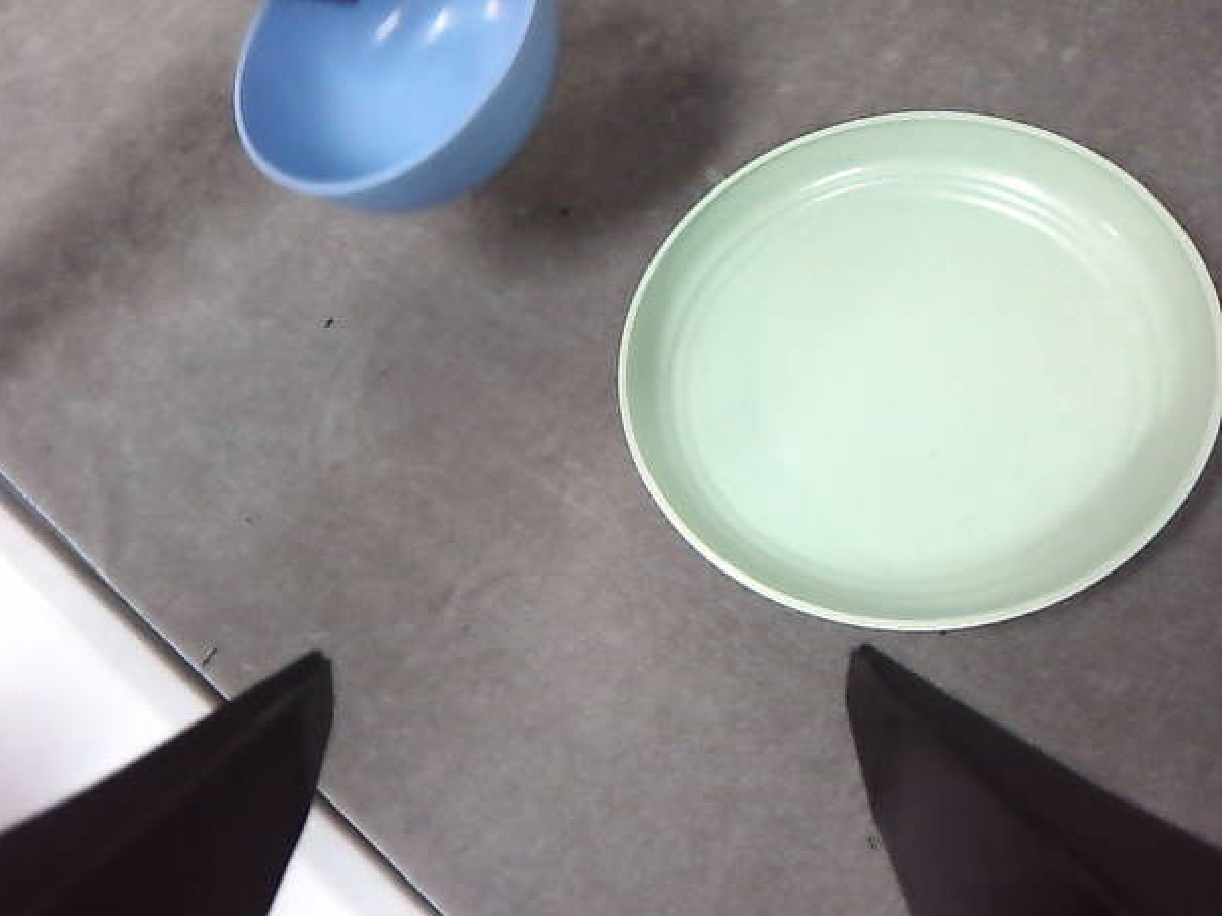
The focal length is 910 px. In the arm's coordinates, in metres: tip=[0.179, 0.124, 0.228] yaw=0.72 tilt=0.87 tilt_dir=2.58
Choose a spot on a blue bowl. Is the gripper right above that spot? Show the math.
Blue bowl: pixel (386, 98)
Going straight down, the gripper lands at: (785, 812)
Offset right in the picture ~ -0.144 m
Offset up in the picture ~ 0.298 m
Picture right, in the arm's axes = (cos(yaw), sin(yaw)) = (cos(0.72), sin(0.72)) = (0.752, 0.659)
Picture up, in the arm's axes = (-sin(yaw), cos(yaw)) = (-0.659, 0.752)
Move = offset right * picture right + offset up * picture up = -0.144 * (0.752, 0.659) + 0.298 * (-0.659, 0.752) = (-0.305, 0.129) m
Goal = tip + move = (0.179, 0.124) + (-0.305, 0.129) = (-0.126, 0.253) m
Length of the move = sqrt((-0.305)**2 + 0.129**2) = 0.331 m
Lined up (within 0.02 m)? 0.331 >= 0.02, so no
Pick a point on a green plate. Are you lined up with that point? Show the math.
Green plate: pixel (923, 355)
Going straight down, the gripper lands at: (785, 812)
Offset right in the picture ~ 0.065 m
Offset up in the picture ~ 0.156 m
Picture right, in the arm's axes = (cos(yaw), sin(yaw)) = (cos(0.72), sin(0.72)) = (0.752, 0.659)
Picture up, in the arm's axes = (-sin(yaw), cos(yaw)) = (-0.659, 0.752)
Move = offset right * picture right + offset up * picture up = 0.065 * (0.752, 0.659) + 0.156 * (-0.659, 0.752) = (-0.054, 0.160) m
Goal = tip + move = (0.179, 0.124) + (-0.054, 0.160) = (0.125, 0.284) m
Length of the move = sqrt((-0.054)**2 + 0.160**2) = 0.169 m
Lined up (within 0.02 m)? 0.169 >= 0.02, so no
